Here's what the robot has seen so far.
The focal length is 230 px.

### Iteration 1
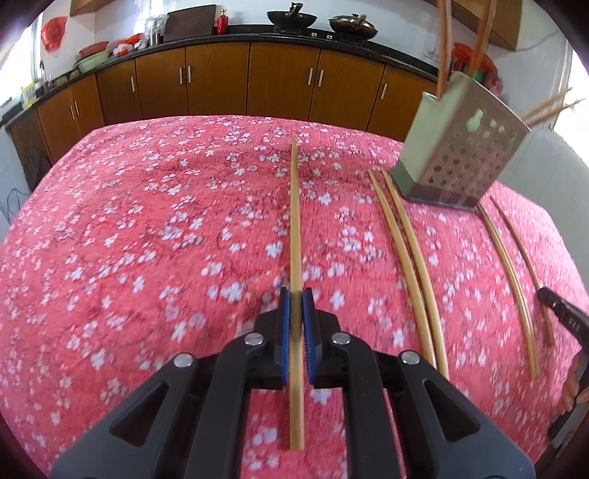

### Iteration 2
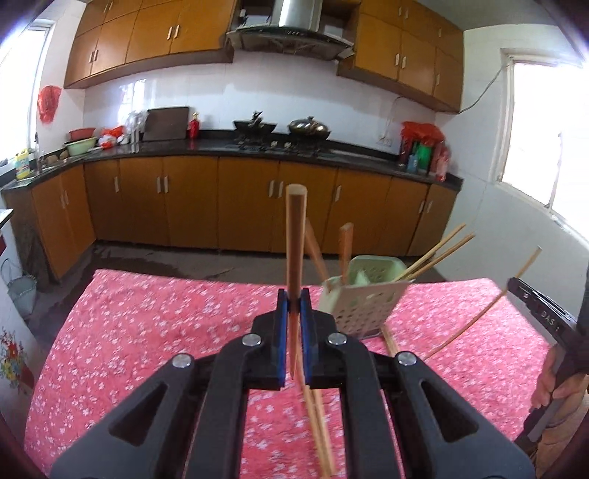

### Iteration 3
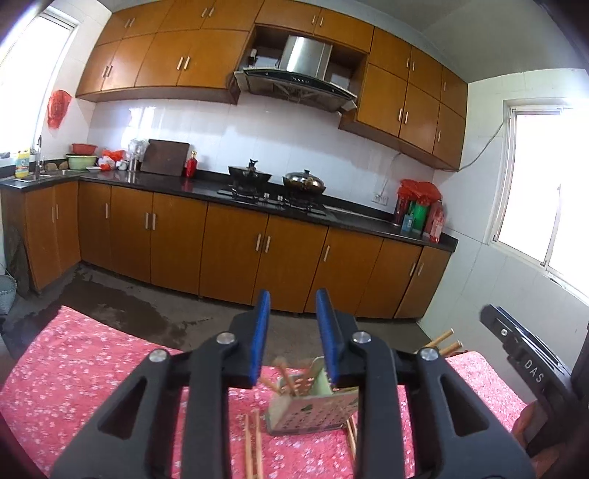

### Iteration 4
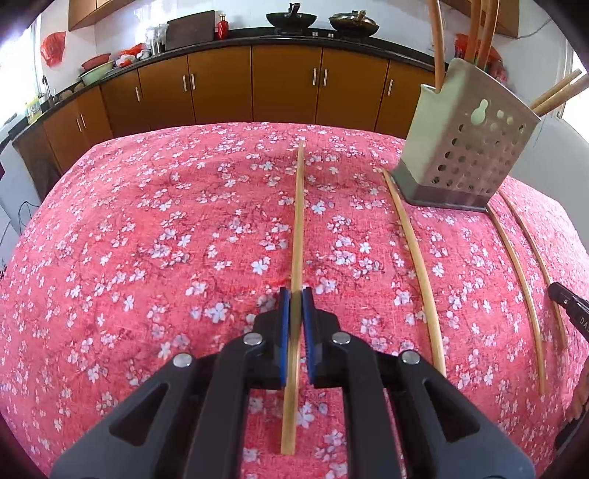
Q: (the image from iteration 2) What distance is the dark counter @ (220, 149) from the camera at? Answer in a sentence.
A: The dark counter @ (220, 149) has a depth from the camera of 129.1 cm.
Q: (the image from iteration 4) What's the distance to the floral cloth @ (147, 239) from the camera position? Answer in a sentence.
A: The floral cloth @ (147, 239) is at a depth of 14.9 cm.
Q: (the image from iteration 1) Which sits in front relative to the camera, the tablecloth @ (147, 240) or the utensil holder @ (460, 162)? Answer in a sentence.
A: Of the tablecloth @ (147, 240) and the utensil holder @ (460, 162), the lower depth value goes to the tablecloth.
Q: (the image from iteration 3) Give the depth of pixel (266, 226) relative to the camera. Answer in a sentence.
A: Seen from the camera, pixel (266, 226) lies at a depth of 137.0 cm.
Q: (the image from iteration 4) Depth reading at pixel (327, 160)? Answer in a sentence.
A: The depth of pixel (327, 160) is 22.5 cm.
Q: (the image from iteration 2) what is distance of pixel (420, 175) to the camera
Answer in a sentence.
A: The distance from the camera to pixel (420, 175) is 153.1 cm.
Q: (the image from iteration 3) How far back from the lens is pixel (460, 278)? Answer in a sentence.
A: The depth at pixel (460, 278) is 147.2 cm.
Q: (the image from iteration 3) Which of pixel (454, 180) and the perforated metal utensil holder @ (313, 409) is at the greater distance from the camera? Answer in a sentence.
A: Of pixel (454, 180) and the perforated metal utensil holder @ (313, 409), the one sitting further away is pixel (454, 180).
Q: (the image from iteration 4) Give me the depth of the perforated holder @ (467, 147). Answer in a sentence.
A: The camera's distance to the perforated holder @ (467, 147) comes out to 14.0 cm.
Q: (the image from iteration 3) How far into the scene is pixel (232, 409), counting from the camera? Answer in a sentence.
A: Pixel (232, 409) is at a depth of 28.5 cm.
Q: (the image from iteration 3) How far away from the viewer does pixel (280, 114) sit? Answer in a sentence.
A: Pixel (280, 114) is at a depth of 168.1 cm.
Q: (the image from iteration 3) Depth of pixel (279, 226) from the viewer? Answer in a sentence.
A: From the lens, pixel (279, 226) is about 138.1 cm away.
